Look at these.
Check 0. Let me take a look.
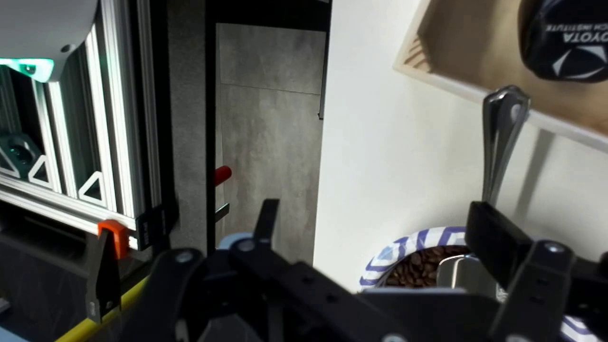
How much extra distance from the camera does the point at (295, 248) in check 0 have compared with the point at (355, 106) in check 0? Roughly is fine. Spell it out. one hundred twenty-four centimetres
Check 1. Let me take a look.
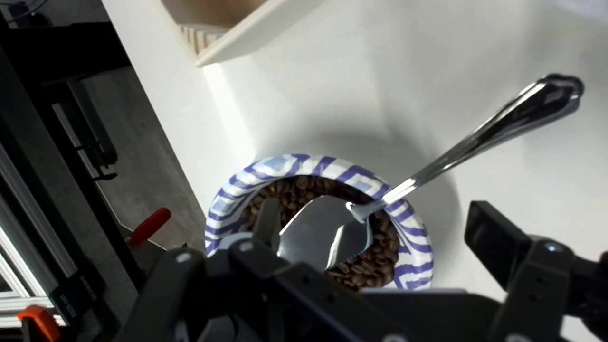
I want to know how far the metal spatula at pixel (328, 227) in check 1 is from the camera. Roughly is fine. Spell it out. twenty-one centimetres
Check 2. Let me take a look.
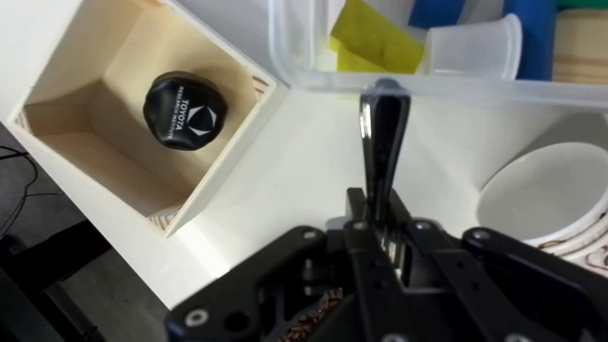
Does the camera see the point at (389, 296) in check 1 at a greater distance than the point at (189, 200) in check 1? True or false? false
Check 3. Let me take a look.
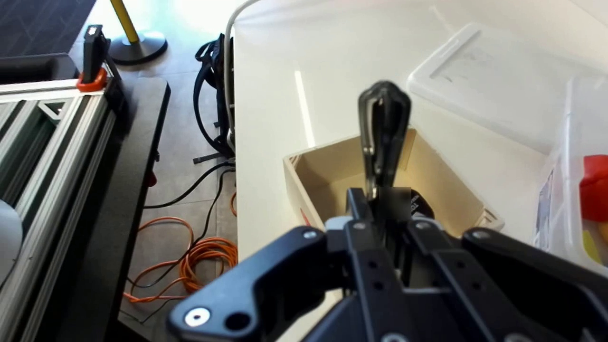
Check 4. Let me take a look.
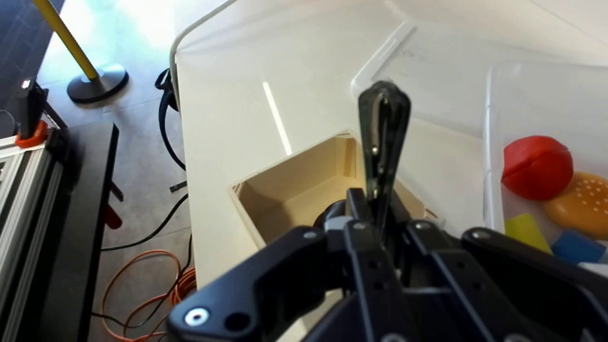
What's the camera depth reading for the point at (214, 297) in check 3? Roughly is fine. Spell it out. nine centimetres
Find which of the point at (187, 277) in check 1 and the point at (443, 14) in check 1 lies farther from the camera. the point at (443, 14) in check 1
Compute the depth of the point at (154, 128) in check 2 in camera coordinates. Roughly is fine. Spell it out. twenty-four centimetres
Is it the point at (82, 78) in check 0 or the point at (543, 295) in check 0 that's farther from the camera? the point at (82, 78) in check 0
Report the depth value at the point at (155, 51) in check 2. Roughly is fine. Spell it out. twenty-eight centimetres
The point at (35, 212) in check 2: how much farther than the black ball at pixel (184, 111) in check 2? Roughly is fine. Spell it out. ninety-nine centimetres
